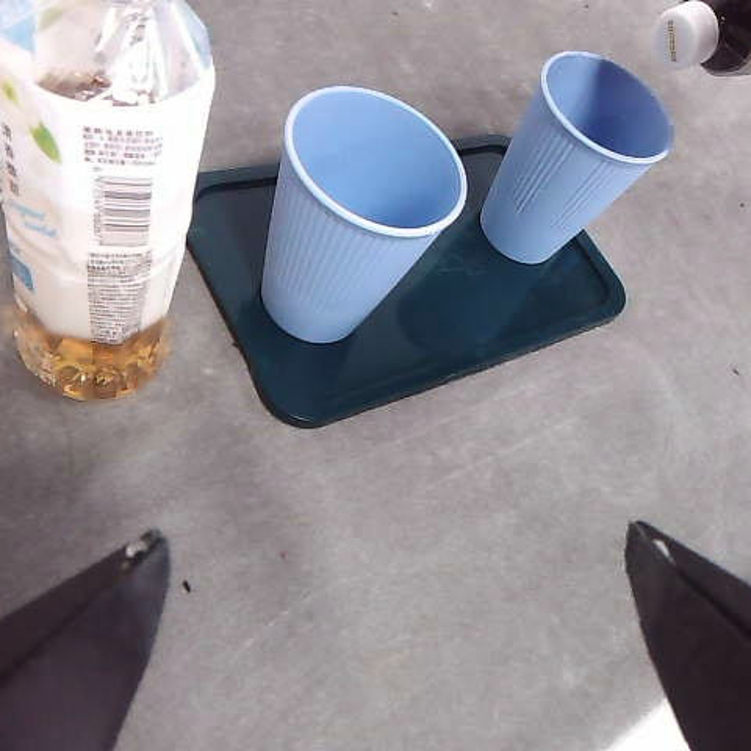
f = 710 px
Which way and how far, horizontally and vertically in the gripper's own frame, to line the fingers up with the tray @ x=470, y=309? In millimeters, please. To center the tray @ x=470, y=309 on the tool axis, the gripper moves 42 millimeters to the right and 41 millimeters down.
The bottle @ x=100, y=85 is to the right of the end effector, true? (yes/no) no
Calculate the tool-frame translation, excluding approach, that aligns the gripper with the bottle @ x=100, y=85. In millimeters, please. The in-plane displacement from the gripper axis to the bottle @ x=100, y=85 amounts to 81 millimeters to the left and 77 millimeters up.
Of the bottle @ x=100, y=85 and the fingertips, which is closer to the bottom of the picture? The fingertips are closer to the bottom edge than the bottle @ x=100, y=85.
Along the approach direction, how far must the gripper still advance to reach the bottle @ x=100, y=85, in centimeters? Close to 10.1 centimeters.
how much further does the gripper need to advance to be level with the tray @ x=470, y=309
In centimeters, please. Roughly 31.1 centimeters ahead of the tips.
